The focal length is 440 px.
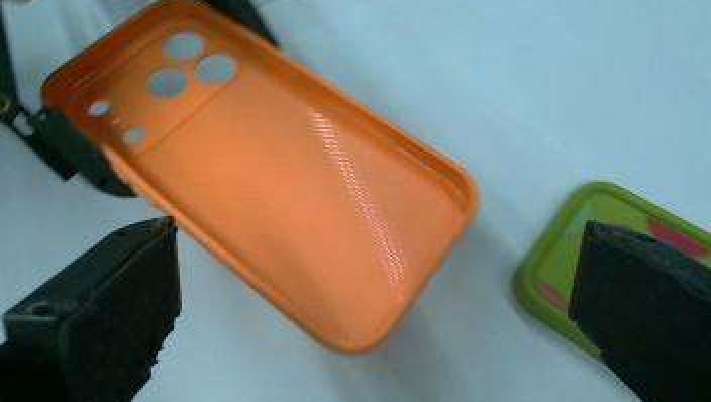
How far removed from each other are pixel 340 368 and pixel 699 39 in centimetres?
28.5

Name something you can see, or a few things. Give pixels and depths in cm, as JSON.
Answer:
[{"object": "case", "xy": [275, 184], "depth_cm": 15.7}]

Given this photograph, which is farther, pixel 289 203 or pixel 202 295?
pixel 202 295

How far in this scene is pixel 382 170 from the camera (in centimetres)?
16.0

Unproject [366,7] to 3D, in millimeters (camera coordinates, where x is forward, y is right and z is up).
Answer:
(306, 7, 135)

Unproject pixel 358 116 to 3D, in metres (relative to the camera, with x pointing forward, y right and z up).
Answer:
(0.164, 0.001, 0.031)

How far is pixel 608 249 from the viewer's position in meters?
0.08

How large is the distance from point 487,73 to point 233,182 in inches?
7.08

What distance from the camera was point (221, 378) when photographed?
186mm

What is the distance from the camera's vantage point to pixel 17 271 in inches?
8.51

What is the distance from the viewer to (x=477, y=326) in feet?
0.63

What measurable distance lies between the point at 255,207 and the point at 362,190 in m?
0.04

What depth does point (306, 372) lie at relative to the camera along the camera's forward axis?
185 mm

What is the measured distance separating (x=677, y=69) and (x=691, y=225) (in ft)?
0.37

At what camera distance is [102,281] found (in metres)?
0.06

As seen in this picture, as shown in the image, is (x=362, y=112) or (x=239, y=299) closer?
(x=362, y=112)

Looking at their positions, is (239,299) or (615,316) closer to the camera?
(615,316)

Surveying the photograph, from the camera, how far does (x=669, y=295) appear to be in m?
0.07
